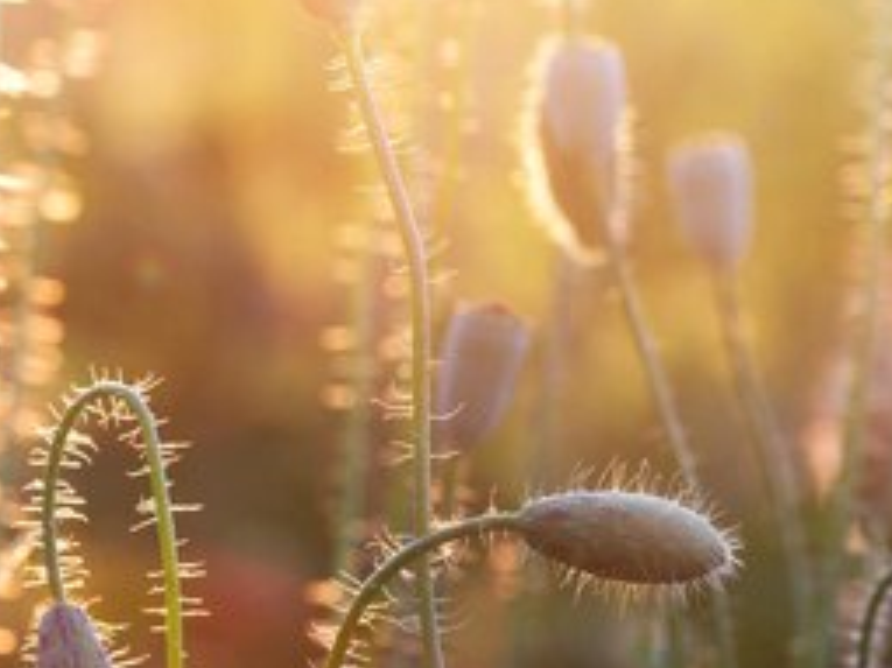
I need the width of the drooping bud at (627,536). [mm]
7 millimetres
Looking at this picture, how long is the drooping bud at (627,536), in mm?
18 millimetres
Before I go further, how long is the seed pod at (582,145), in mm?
23 millimetres
